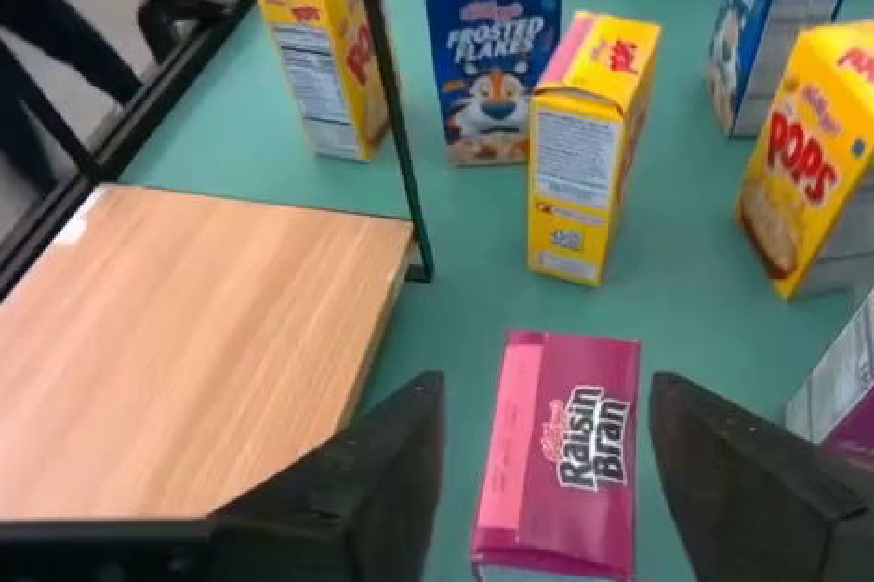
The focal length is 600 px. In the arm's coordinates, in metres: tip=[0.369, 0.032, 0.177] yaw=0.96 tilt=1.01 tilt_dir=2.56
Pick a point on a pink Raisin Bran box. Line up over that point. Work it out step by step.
Pink Raisin Bran box: at (560, 445)
Going straight down, the gripper lands at: (548, 504)
Offset right in the picture ≈ 0.004 m
Offset up in the picture ≈ 0.016 m
Picture right, in the arm's axes = (cos(yaw), sin(yaw)) = (cos(0.96), sin(0.96)) = (0.574, 0.819)
Picture up, in the arm's axes = (-sin(yaw), cos(yaw)) = (-0.819, 0.574)
Move = offset right × picture right + offset up × picture up = 0.004 × (0.574, 0.819) + 0.016 × (-0.819, 0.574) = (-0.011, 0.012) m
Target = tip + move = (0.369, 0.032) + (-0.011, 0.012) = (0.358, 0.044) m
Distance to move = √((-0.011)² + 0.012²) = 0.016 m
Lined up before the move (within 0.02 m)? 0.016 < 0.02, so yes
